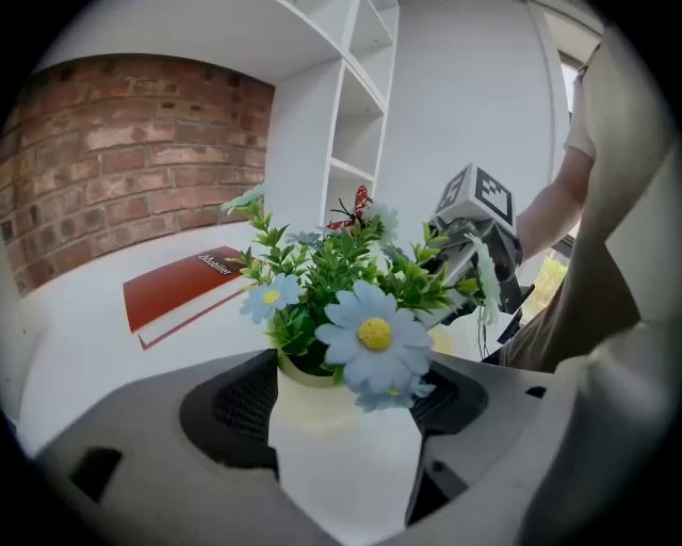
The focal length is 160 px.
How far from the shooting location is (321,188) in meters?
0.332

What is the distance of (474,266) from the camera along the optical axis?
11.6 cm

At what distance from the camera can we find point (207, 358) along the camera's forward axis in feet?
0.480

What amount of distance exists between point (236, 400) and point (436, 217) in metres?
0.240

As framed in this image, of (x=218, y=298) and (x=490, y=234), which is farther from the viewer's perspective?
(x=218, y=298)

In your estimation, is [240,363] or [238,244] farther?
[238,244]

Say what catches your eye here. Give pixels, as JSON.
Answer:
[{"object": "cream flower pot", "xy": [310, 399]}, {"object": "brick wall", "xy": [116, 138]}]

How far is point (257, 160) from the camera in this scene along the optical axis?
0.438 m

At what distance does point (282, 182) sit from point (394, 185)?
0.570m

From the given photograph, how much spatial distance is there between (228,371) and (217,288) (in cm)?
20.5

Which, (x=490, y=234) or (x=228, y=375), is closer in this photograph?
(x=228, y=375)

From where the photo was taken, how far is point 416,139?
0.591 m

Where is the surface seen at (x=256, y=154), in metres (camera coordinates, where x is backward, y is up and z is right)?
(-0.424, 0.388, -0.283)

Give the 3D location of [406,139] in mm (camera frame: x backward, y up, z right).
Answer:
(-610, 634, 308)

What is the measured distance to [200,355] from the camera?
147 mm

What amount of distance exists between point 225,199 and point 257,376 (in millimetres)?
530

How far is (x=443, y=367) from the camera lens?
0.248 feet

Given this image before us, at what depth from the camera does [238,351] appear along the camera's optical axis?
0.553ft
